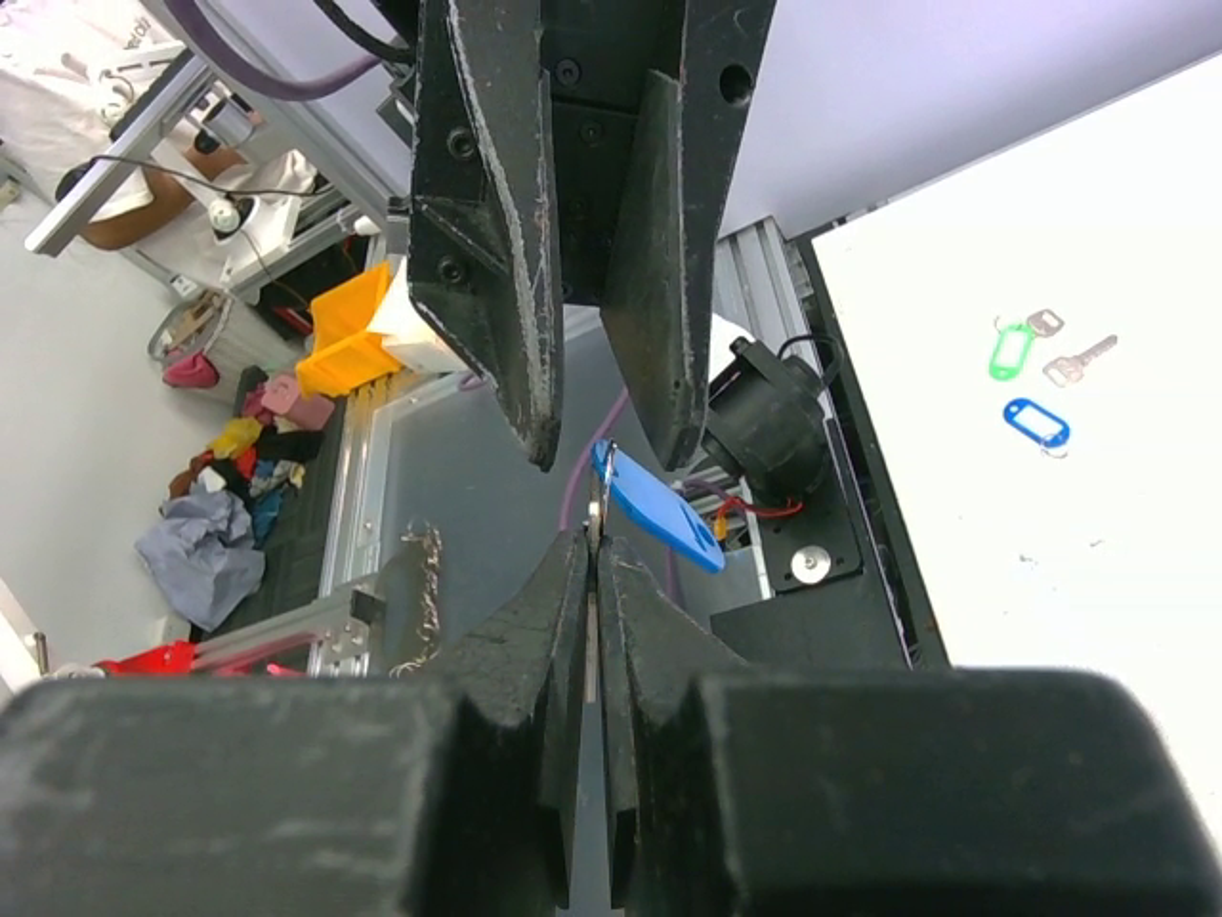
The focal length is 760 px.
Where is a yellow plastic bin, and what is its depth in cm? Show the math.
Pixel: (350, 358)
Edge pixels: (339, 287), (351, 389)
Span in pixels = √((351 − 339)² + (389 − 287)²) = 103 px
Actual span ≈ 13.9 cm
Depth = focal length × actual span / span in pixels = 760 × 13.9 / 103 = 102.6 cm
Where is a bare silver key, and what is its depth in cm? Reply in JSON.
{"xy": [1062, 371], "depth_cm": 53.9}
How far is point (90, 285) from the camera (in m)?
2.458
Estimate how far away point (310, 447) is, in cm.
253.4
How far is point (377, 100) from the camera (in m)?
0.618
